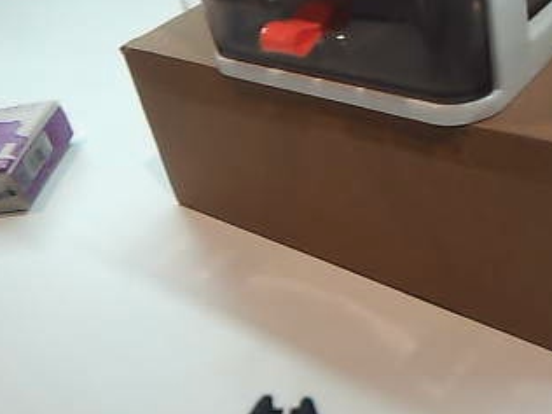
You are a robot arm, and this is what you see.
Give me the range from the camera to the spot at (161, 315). Around 354 millimeters
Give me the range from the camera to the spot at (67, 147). Around 499 millimeters
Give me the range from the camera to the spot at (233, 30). Around 309 millimeters
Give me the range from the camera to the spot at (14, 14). Around 744 millimeters
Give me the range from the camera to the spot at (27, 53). Around 654 millimeters
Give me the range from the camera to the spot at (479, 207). Around 268 millimeters
